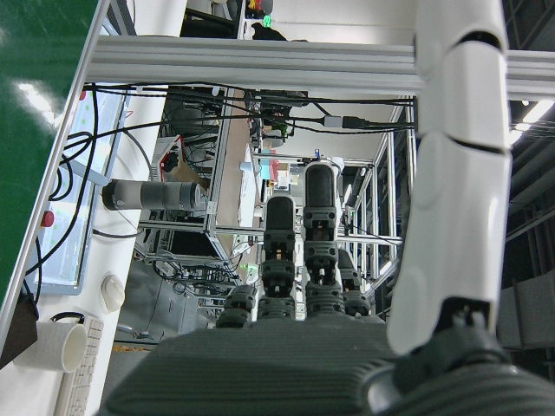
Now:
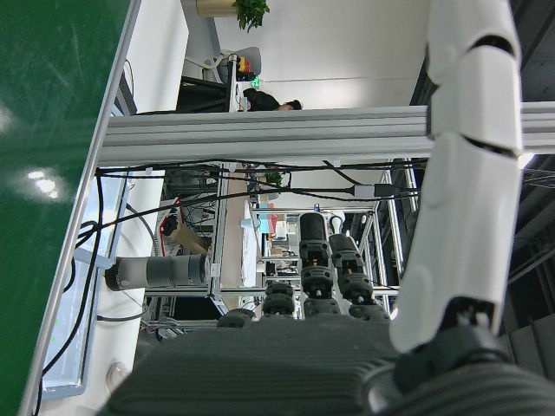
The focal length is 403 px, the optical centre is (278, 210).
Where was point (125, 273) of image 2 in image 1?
[120, 194]
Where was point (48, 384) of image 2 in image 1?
[48, 280]
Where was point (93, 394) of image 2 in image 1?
[88, 299]
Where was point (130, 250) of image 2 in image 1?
[126, 174]
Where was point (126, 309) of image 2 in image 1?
[121, 229]
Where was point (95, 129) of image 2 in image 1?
[87, 38]
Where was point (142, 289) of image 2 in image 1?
[137, 211]
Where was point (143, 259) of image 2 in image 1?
[138, 183]
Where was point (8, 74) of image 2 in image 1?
out of view
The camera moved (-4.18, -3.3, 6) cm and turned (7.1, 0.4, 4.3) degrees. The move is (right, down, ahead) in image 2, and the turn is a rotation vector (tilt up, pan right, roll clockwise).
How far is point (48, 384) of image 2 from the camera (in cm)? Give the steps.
Match in image 1: (48, 280)
Lens distortion: small
With the camera's turn undone = (48, 280) rotated by (-7.1, -0.4, -4.3) degrees = (45, 351)
Disparity in y = 351 - 384 = -33 px
Pixels from centre = 351 - 210 = 141 px
Depth = (focal length * move down - pixels from centre * move ahead) / disparity = (403 * (-3.3) - 141 * 6) / (-33) = (-1329.9 - 846) / (-33) = -2175.9 / (-33) = 65.9 cm
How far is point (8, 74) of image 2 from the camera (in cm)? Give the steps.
Match in image 1: out of view, so can't triangulate
Estimated depth ~ 22.9 cm
